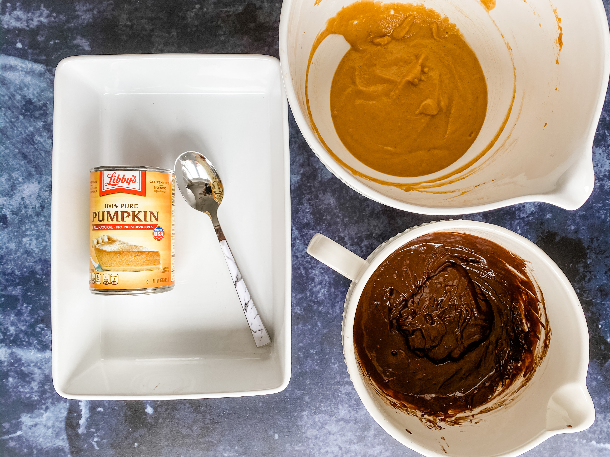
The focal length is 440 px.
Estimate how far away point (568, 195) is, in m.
0.288
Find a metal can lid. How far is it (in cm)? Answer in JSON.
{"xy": [133, 169], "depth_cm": 37.0}
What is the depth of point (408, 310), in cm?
40.1
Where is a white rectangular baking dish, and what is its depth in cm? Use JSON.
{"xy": [202, 291], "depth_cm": 43.0}
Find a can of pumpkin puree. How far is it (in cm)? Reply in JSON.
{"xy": [132, 229], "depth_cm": 37.4}
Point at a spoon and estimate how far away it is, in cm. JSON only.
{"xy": [208, 202], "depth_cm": 42.1}
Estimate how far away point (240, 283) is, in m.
0.417
